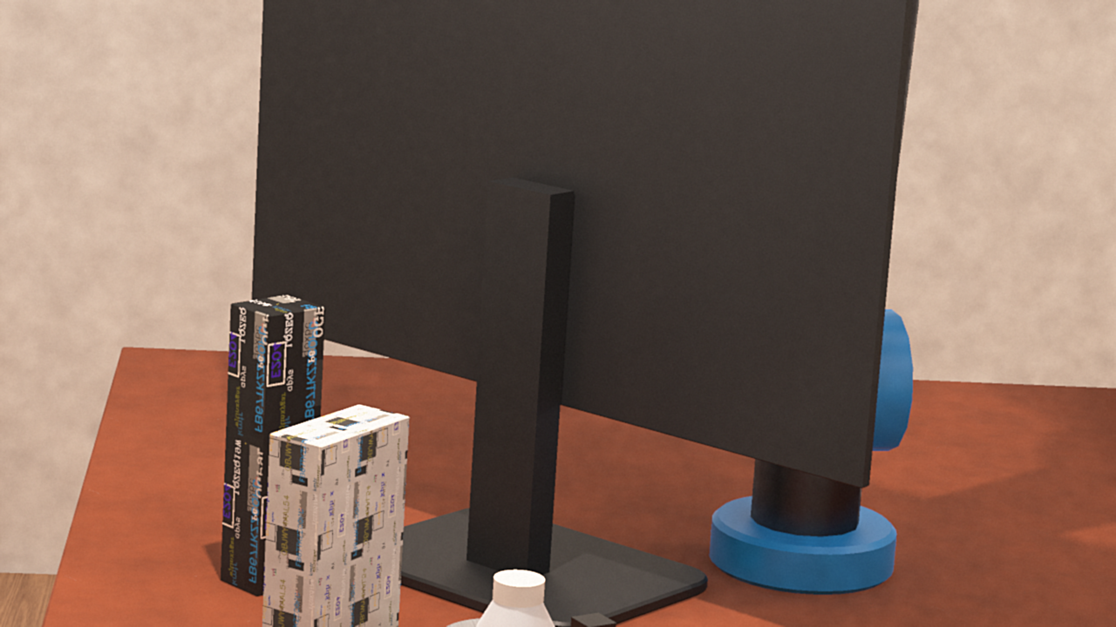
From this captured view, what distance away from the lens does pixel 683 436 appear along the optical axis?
1926 millimetres

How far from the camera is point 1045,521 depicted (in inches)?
88.37

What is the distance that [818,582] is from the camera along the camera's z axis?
79.98 inches

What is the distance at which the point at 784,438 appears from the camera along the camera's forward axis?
73.78 inches

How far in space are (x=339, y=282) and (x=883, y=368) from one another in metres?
0.399

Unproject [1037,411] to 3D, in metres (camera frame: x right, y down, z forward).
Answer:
(0.423, 0.087, 2.568)

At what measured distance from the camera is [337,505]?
5.670 feet

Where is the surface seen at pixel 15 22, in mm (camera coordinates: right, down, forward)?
(-749, -402, 4017)

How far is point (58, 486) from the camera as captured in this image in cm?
417.8

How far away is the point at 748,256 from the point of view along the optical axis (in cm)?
187.2

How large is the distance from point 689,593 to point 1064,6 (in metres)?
2.299

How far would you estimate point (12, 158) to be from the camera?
4062 mm

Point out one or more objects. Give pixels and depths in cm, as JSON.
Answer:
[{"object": "box", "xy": [260, 408], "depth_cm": 193.2}]

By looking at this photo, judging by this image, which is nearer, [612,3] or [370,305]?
[612,3]

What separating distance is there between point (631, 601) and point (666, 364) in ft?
0.550

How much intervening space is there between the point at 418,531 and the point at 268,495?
1.209ft

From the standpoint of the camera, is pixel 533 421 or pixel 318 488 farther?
pixel 533 421

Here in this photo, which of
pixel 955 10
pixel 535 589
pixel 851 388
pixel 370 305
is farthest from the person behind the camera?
pixel 955 10
